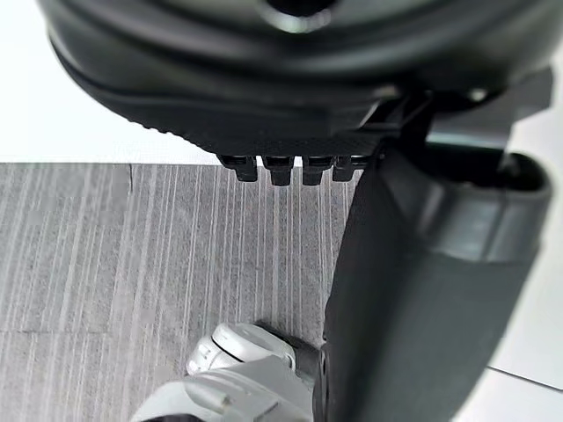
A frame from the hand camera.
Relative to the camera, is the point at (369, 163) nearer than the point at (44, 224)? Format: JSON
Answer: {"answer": true}
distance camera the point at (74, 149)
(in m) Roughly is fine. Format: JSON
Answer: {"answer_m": 0.56}
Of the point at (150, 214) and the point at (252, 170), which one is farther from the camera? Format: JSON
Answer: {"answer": "point at (150, 214)"}
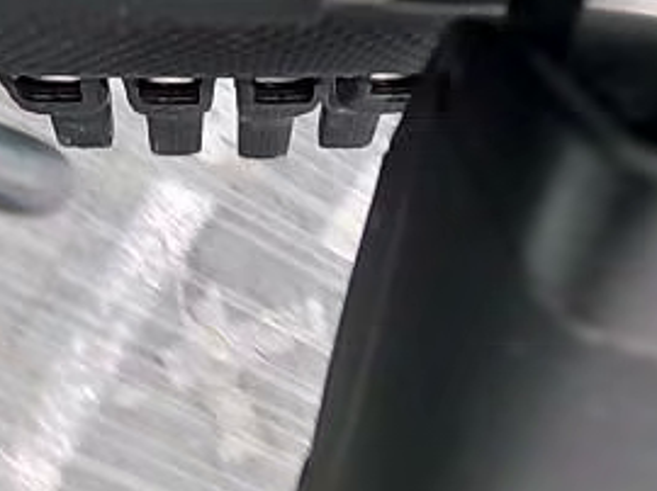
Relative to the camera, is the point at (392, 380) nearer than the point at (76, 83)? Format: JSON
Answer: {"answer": true}
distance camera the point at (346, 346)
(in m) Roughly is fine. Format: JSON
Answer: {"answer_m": 0.07}
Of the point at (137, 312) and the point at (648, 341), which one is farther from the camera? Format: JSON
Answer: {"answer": "point at (137, 312)"}
